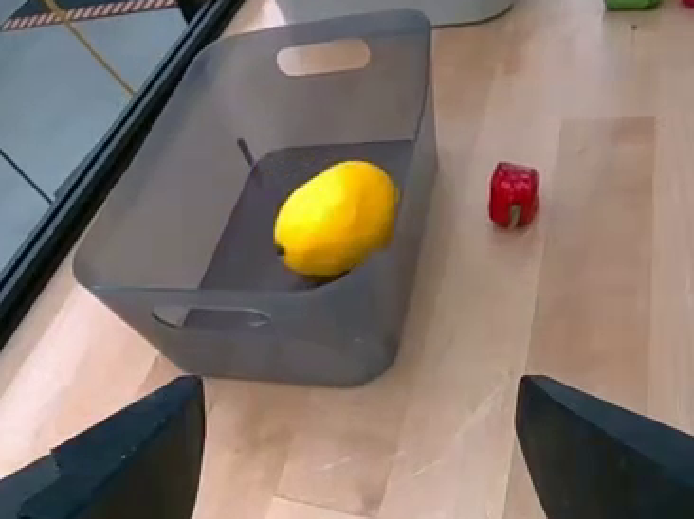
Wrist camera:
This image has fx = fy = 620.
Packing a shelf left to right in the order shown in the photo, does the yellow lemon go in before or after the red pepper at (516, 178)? Before
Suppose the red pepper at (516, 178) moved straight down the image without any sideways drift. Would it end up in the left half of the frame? No
